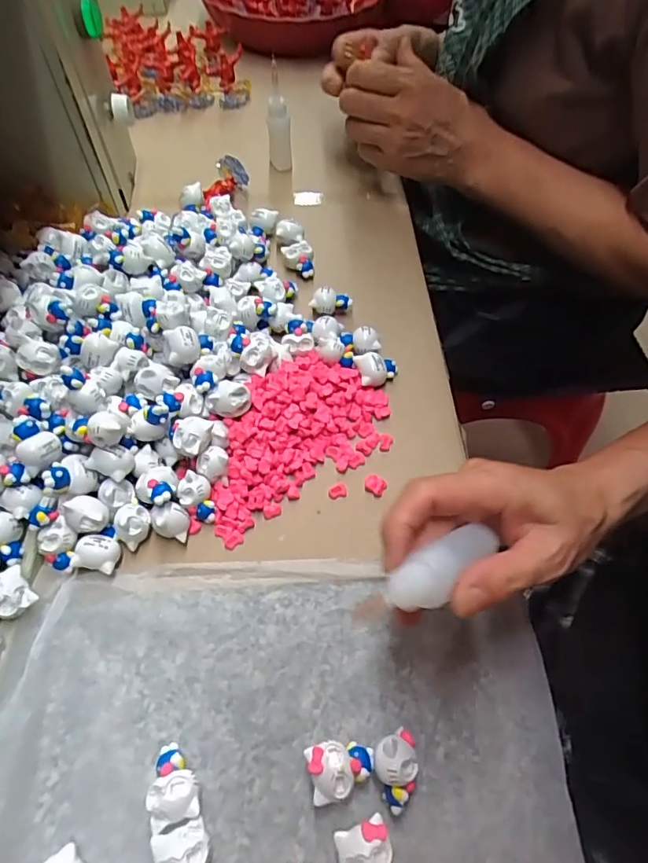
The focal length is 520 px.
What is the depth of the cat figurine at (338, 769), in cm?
26.7
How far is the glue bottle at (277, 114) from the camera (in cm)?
50.2
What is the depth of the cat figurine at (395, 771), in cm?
26.4
